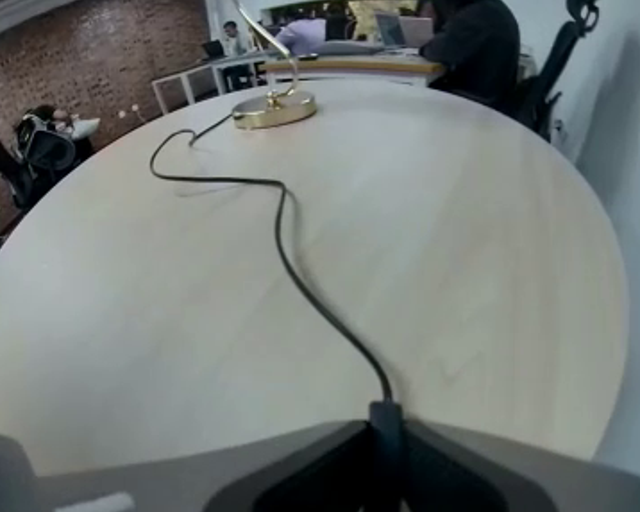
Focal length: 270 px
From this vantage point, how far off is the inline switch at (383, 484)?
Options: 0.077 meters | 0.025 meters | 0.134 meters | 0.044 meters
0.077 meters

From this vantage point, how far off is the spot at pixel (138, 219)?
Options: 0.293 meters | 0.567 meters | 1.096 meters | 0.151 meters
0.293 meters

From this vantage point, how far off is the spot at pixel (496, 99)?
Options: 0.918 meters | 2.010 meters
0.918 meters

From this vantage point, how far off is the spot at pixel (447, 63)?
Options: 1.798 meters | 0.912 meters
0.912 meters

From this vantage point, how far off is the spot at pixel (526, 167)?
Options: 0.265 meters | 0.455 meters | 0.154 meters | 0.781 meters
0.265 meters

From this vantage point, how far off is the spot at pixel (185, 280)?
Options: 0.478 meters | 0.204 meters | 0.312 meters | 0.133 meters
0.204 meters

